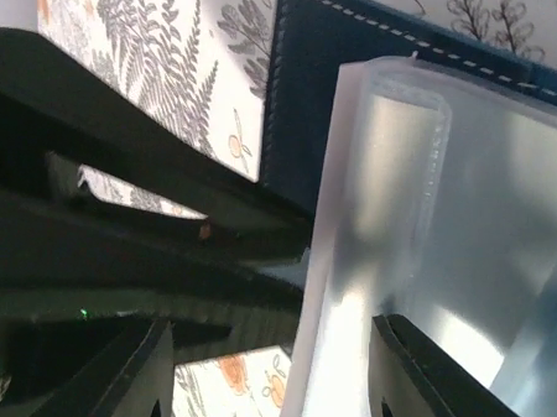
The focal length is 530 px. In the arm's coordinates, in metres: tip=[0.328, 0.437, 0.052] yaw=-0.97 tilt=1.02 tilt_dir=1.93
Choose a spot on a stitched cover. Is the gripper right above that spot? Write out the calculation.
Stitched cover: at (339, 30)
Spot straight below the gripper: (332, 322)
Error right in the image ≈ -0.029 m
Error up in the image ≈ 0.055 m
Image right, in the arm's axes = (cos(yaw), sin(yaw)) = (cos(-0.97), sin(-0.97)) = (0.565, -0.825)
Image up, in the arm's axes = (-sin(yaw), cos(yaw)) = (0.825, 0.565)
Move = error right × image right + error up × image up = -0.029 × (0.565, -0.825) + 0.055 × (0.825, 0.565) = (0.029, 0.055) m
New position = tip + move = (0.328, 0.437) + (0.029, 0.055) = (0.357, 0.492) m
Length of the move = √(0.029² + 0.055²) = 0.062 m
Lined up (within 0.02 m)? 0.062 ≥ 0.02, so no
